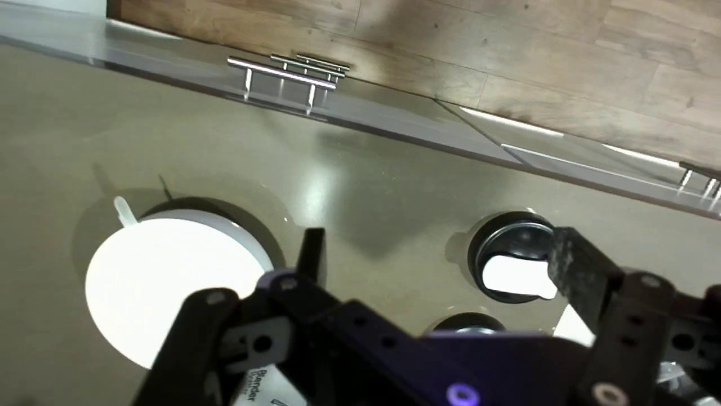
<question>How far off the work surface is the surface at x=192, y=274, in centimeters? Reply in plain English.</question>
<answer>It's 6.9 cm up.</answer>
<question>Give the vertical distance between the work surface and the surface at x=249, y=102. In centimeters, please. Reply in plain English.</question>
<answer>Its height is 0.0 cm.</answer>
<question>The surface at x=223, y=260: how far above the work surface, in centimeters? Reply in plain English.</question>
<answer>It's 7.0 cm up.</answer>
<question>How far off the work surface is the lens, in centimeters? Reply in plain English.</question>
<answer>The camera is at 38.2 cm.</answer>
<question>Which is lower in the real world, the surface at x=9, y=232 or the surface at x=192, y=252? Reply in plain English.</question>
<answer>The surface at x=9, y=232 is lower.</answer>
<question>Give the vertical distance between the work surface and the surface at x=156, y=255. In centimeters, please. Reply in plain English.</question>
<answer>Its height is 6.9 cm.</answer>
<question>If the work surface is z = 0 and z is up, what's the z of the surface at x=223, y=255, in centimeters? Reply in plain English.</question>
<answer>Its height is 7.0 cm.</answer>
